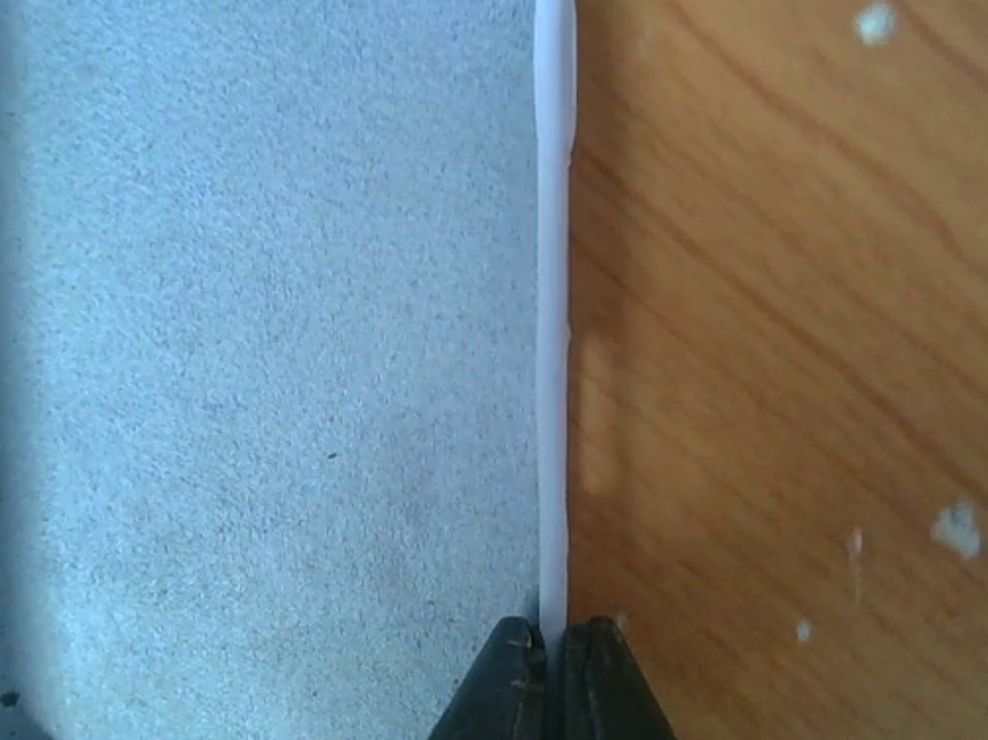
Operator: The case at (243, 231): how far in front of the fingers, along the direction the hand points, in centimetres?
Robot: 2.3cm forward.
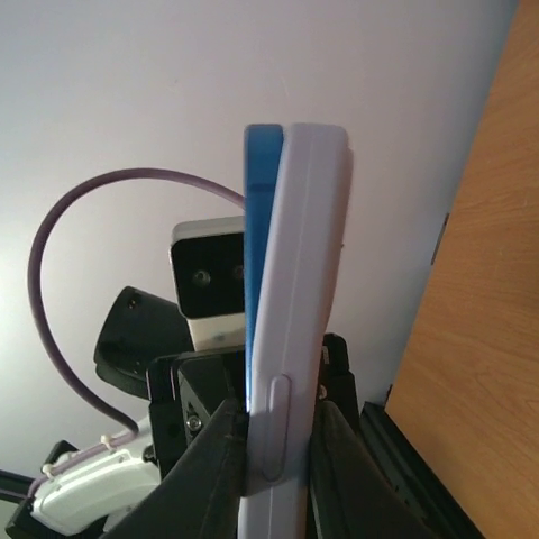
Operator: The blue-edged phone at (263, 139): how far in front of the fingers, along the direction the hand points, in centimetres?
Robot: 1.8cm forward.
